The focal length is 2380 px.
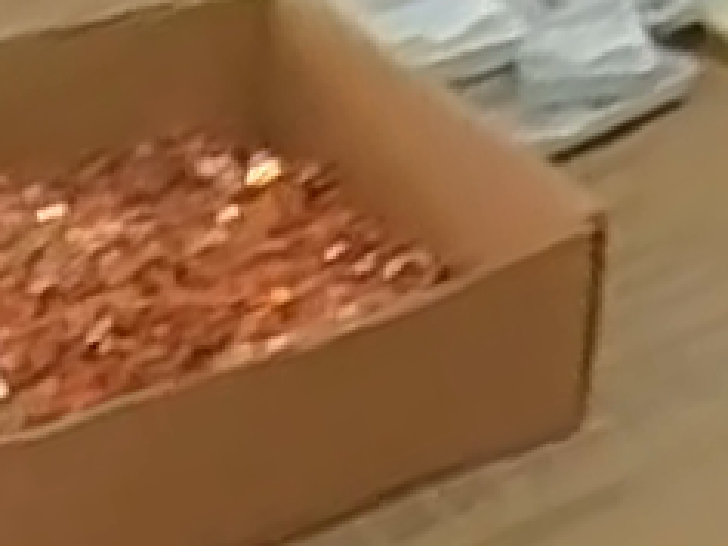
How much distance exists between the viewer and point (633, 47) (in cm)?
79.8

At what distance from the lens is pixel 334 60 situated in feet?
2.35

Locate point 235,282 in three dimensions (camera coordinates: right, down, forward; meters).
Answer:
(-0.036, 0.003, 0.669)

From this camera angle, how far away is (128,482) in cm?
59.5

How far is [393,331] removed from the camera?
631mm

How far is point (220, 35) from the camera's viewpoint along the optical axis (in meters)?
0.74

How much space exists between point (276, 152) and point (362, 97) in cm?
4.2

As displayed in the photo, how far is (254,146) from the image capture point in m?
0.74

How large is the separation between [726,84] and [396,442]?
9.33 inches

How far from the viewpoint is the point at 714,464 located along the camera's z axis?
0.66 meters

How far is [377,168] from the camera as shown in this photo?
2.334 ft

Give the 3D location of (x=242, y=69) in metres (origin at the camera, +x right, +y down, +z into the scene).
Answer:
(-0.038, -0.063, 0.741)

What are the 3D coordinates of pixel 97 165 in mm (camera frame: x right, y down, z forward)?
(-82, -33, 730)

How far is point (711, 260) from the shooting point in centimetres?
73.9
